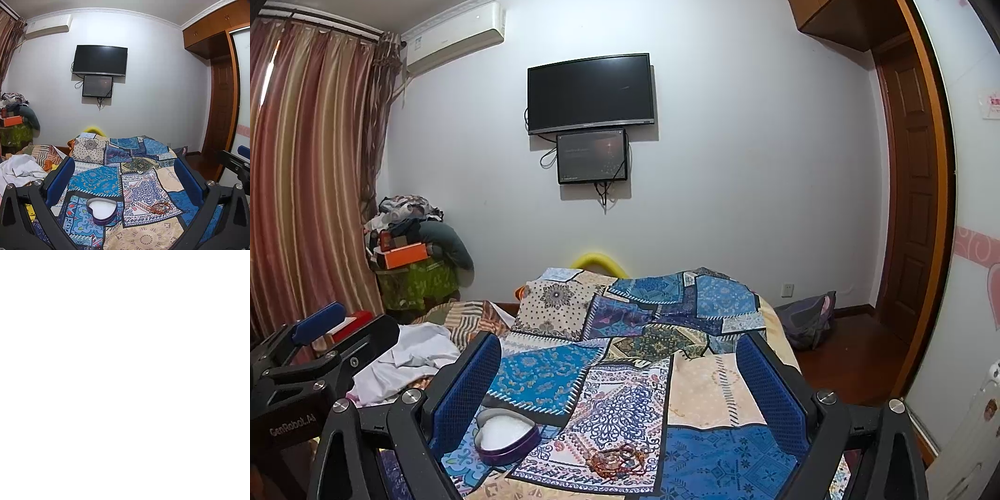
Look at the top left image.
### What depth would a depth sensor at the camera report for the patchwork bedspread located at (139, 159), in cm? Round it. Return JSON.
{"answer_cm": 73}

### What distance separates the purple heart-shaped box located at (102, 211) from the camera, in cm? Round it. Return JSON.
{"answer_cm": 29}

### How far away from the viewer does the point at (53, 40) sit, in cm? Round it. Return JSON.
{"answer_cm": 125}

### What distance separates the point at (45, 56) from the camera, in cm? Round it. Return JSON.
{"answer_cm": 129}

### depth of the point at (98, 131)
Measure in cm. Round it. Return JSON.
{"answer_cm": 165}

